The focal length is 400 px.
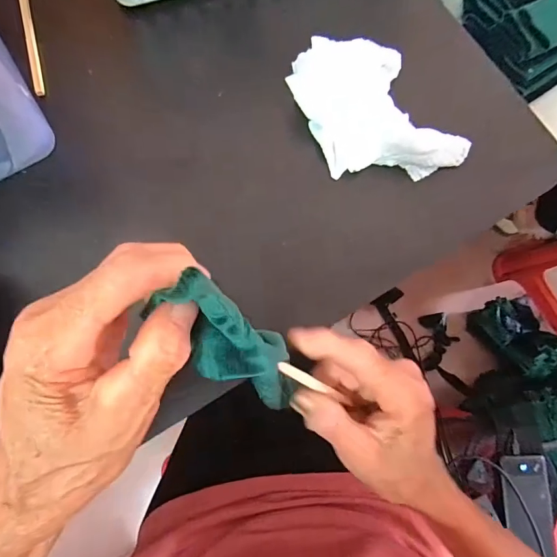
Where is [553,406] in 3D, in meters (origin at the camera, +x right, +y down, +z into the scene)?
(0.546, 0.254, 0.799)

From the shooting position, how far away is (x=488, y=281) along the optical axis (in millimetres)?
1077

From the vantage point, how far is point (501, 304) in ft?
3.127

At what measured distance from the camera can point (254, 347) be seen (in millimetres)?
181

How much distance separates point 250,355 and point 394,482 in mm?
133

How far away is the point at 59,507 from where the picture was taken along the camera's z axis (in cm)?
15.4

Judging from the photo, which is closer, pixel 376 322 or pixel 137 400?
pixel 137 400

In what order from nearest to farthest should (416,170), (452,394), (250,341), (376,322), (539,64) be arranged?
1. (250,341)
2. (416,170)
3. (539,64)
4. (452,394)
5. (376,322)

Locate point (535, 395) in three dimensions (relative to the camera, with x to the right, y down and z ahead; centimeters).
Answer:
(51.8, 23.6, 81.0)

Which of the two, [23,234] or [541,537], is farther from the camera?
[541,537]

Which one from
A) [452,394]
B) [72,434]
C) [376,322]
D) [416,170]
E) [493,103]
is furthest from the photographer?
[376,322]

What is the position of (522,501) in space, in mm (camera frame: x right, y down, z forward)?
(365, 333, 602)

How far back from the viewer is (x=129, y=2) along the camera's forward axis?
0.325 m

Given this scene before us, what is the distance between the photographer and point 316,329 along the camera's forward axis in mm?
230

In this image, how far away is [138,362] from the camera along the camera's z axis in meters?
0.152

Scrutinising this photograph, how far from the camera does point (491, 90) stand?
0.334 metres

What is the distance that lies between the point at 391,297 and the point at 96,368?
955 mm

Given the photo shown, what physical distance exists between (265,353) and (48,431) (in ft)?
0.295

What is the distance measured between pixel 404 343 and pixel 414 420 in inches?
32.77

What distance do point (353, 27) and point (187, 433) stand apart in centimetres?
47.8

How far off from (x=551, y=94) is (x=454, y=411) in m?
0.675

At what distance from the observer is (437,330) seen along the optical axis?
1000 mm
